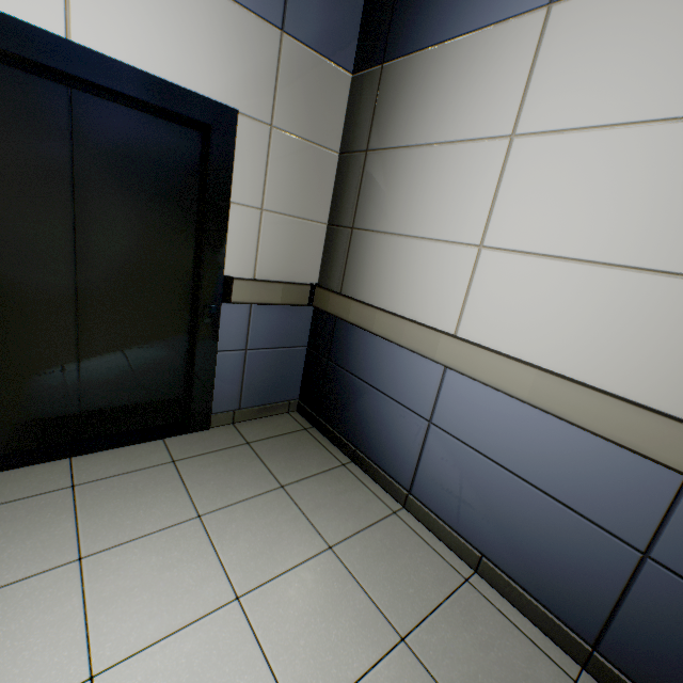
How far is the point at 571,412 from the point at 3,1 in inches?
111

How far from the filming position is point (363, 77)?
90.0 inches

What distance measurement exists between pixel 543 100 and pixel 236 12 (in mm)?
1661

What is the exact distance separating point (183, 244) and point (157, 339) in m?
0.64

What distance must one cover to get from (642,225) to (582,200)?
239 millimetres

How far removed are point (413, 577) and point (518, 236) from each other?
1720mm

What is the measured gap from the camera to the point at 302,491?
2117 millimetres

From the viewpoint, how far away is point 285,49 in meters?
2.05

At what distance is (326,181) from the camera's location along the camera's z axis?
2.52 meters

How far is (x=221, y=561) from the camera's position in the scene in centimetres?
158

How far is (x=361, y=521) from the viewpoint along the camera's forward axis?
1975mm

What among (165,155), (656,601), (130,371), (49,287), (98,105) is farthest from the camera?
(130,371)

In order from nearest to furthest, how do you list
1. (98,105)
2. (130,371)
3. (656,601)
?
1. (656,601)
2. (98,105)
3. (130,371)

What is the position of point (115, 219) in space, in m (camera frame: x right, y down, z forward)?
(-1.26, -0.68, 1.91)

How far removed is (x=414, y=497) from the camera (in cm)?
210

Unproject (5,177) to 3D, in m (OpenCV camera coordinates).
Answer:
(-1.57, -0.76, 1.59)

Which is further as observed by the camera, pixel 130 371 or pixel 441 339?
pixel 130 371

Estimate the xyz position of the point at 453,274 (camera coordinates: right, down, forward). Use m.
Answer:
(0.60, -0.36, 1.84)

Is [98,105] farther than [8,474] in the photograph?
No

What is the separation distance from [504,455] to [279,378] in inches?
70.1

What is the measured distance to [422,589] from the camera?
164 centimetres

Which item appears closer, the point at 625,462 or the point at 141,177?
the point at 625,462

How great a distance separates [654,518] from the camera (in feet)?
4.10
